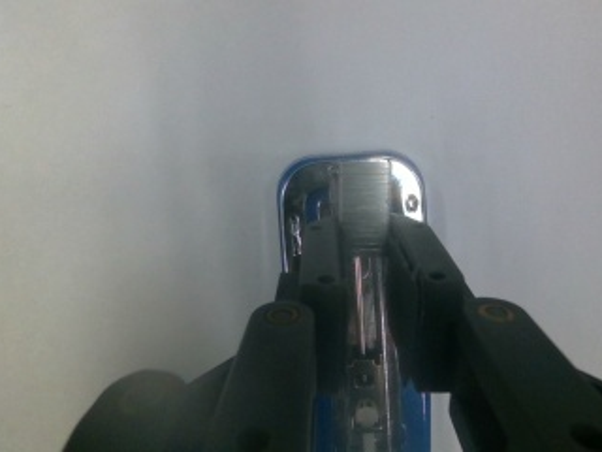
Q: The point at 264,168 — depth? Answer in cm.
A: Roughly 16.9 cm.
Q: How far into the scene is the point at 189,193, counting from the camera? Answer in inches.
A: Roughly 6.8 in.
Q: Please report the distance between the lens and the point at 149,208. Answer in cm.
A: Roughly 17.5 cm.
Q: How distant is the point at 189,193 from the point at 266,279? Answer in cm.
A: Roughly 4.8 cm.
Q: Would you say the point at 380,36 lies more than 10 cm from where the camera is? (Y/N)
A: Y.
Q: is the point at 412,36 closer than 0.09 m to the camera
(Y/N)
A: N.
